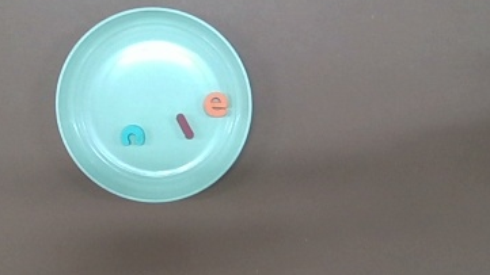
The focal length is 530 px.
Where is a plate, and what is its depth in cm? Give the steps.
Position in the image: (152, 99)
Opposite edges: (56, 104), (251, 104)
Size in the image = 251 − 56 = 195 px
True size ≈ 19.7 cm
Distance from the camera = focal length × true size / size in the image = 530 × 19.7 / 195 = 53.5 cm
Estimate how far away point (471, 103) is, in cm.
55.8
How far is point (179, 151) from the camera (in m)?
0.557
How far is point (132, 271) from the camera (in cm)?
58.3
